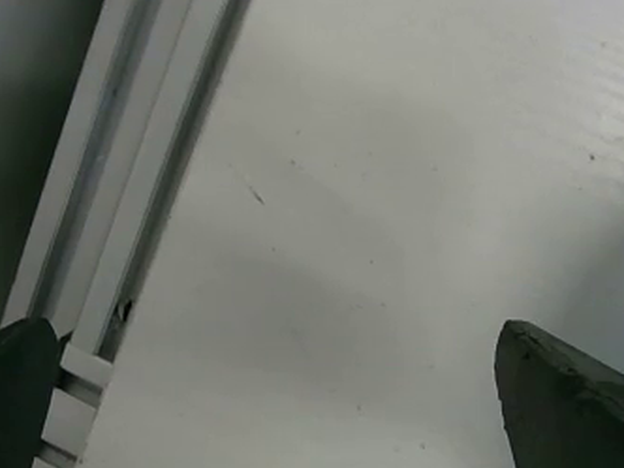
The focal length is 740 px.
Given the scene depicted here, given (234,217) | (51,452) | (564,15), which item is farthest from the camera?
(51,452)

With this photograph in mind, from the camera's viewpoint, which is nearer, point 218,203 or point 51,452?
point 218,203

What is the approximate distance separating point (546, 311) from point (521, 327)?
0.224 feet

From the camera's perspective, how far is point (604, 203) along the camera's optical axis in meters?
0.19

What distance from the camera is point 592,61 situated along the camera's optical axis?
0.616ft

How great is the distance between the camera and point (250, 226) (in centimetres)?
21.2

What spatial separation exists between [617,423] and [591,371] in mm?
19

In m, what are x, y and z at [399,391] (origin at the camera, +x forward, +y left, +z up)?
(0.212, -0.025, -0.046)

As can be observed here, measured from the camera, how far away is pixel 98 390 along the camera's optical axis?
9.18 inches

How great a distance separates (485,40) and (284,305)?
9.1 centimetres

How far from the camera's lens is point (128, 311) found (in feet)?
0.75

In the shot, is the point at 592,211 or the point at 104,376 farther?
the point at 104,376

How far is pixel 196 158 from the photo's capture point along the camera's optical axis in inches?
8.32

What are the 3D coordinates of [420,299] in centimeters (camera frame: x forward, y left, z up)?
(20.7, -3.0, -1.9)

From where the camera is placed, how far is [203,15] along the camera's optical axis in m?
0.20

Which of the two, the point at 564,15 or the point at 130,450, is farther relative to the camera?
the point at 130,450

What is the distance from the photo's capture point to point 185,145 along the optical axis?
0.704 ft

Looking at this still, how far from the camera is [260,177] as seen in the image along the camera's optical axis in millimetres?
209

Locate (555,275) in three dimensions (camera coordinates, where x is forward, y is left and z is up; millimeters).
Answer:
(199, -66, -11)

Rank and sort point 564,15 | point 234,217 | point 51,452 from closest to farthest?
point 564,15 < point 234,217 < point 51,452

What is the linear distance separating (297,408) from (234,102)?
0.09 m

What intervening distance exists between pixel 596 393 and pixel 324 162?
118mm

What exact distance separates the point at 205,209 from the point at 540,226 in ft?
0.31
